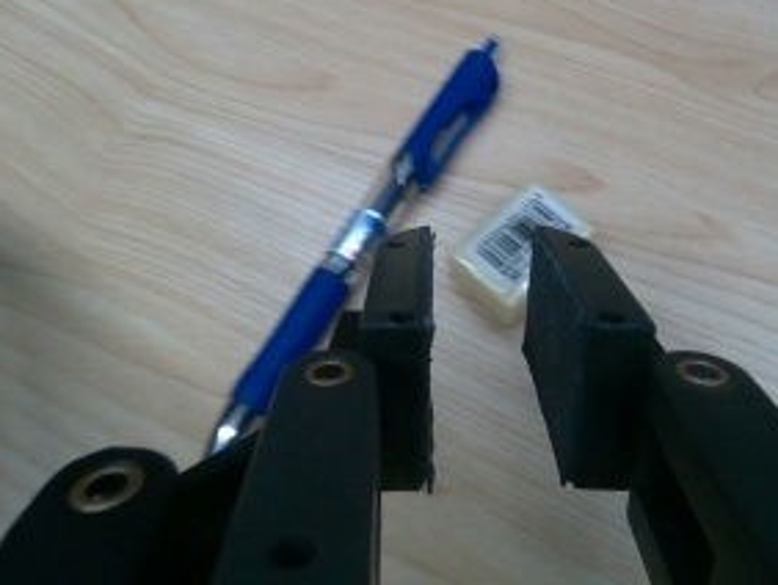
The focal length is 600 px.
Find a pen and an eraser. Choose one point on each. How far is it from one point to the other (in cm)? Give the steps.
Pen: pixel (390, 205), depth: about 16.4 cm
Eraser: pixel (517, 255), depth: about 15.0 cm
Gap in the image plane: about 3.5 cm
Depth gap = 16.4 - 15.0 = 1.4 cm
Straight-line distance = sqrt(gap in the image plane^2 + depth gap^2) = sqrt(3.5^2 + 1.4^2) = 3.8 cm
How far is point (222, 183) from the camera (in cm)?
18.2
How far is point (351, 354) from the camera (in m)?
0.075
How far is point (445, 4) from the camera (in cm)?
21.1
